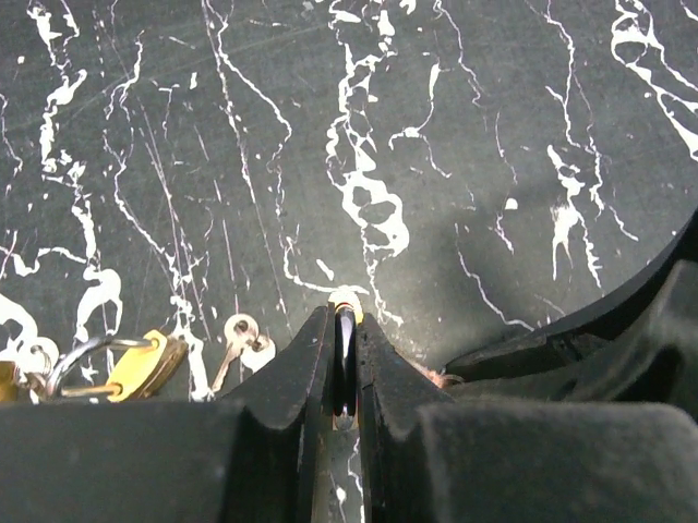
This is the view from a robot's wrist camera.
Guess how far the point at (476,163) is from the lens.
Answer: Roughly 22.1cm.
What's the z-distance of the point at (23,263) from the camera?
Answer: About 21.0cm.
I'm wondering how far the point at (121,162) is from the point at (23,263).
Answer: It's about 6.2cm.
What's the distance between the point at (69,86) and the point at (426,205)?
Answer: Best guess: 18.2cm.
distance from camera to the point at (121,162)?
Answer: The depth is 22.0cm.
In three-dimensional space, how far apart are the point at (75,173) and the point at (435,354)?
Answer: Roughly 18.4cm.
